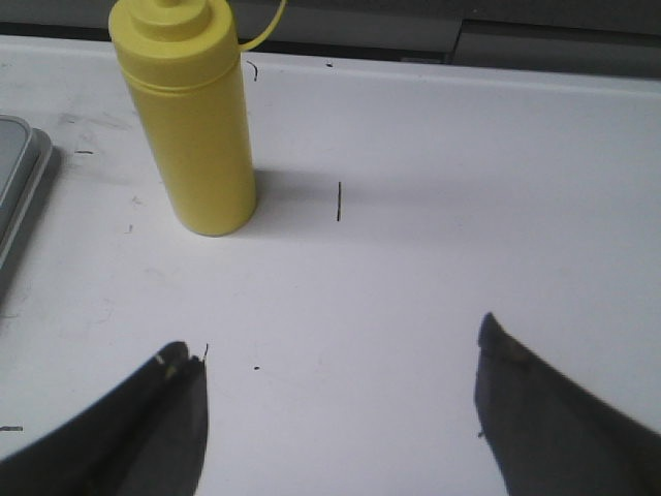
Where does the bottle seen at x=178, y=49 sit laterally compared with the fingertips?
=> Left 0.075 m.
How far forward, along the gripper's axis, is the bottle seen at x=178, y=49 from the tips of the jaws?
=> 0.158 m.
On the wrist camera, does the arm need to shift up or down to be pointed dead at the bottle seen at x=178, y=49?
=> Up.
